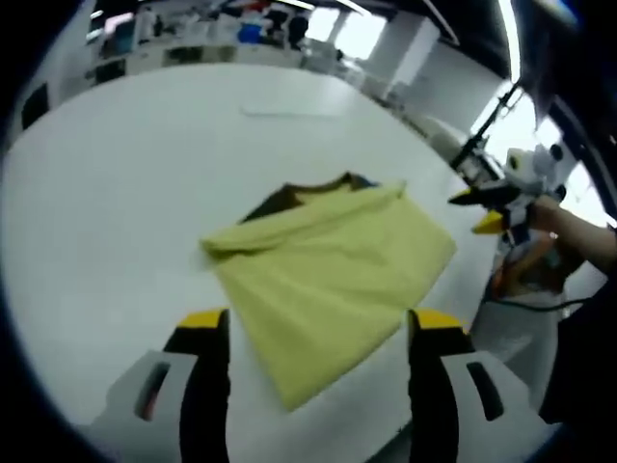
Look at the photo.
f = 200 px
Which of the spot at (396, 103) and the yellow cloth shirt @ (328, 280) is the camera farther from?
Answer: the spot at (396, 103)
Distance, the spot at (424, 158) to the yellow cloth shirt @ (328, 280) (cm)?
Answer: 60.3 centimeters
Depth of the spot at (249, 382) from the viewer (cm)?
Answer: 12.8 centimeters
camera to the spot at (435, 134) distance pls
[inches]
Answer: 75.3 inches
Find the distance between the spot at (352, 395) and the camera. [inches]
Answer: 5.7 inches
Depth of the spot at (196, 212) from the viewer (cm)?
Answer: 20.6 centimeters
